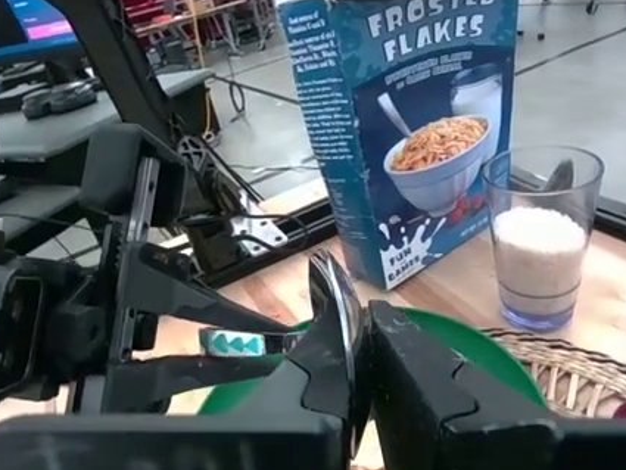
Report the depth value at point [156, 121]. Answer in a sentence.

The depth at point [156, 121] is 46.8 cm.

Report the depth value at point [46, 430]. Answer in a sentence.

The depth at point [46, 430] is 3.4 cm.

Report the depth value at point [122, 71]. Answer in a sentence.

The depth at point [122, 71] is 43.9 cm.

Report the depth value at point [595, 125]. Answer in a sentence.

The depth at point [595, 125] is 286.7 cm.

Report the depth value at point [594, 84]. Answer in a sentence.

The depth at point [594, 84] is 343.6 cm.

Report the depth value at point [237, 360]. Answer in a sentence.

The depth at point [237, 360] is 21.5 cm.

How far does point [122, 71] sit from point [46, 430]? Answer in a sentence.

A straight line from point [46, 430] to point [122, 71] would be 46.5 cm long.

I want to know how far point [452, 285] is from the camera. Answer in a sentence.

The depth at point [452, 285] is 50.8 cm.

